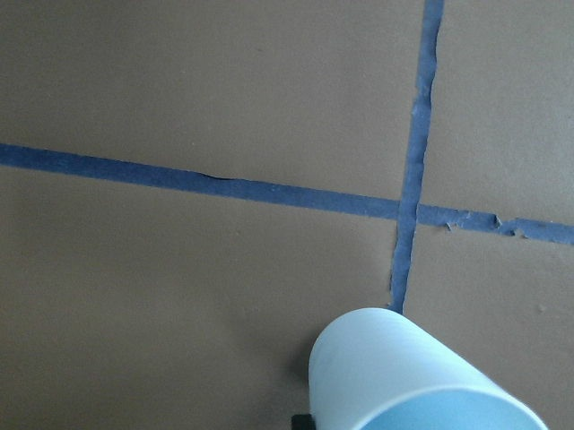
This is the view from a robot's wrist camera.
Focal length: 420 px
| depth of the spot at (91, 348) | 7.7 inches |
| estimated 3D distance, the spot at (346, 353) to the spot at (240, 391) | 2.6 inches |
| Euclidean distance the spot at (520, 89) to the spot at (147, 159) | 7.4 inches |
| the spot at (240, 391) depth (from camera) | 8.0 inches |
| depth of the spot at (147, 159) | 7.7 inches |
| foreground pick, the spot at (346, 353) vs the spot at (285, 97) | the spot at (346, 353) |
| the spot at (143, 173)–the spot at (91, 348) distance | 3.4 inches |
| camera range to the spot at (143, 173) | 7.7 inches |
